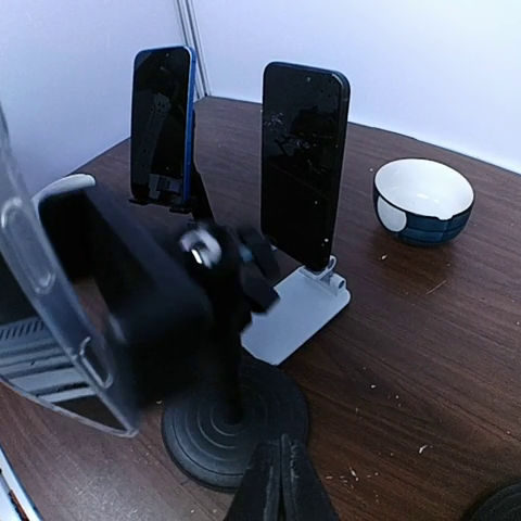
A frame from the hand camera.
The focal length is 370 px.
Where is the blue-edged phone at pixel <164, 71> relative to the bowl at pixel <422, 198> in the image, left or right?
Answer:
left
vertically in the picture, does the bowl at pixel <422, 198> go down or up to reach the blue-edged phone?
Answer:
up
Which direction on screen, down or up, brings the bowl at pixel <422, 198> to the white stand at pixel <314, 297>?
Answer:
down
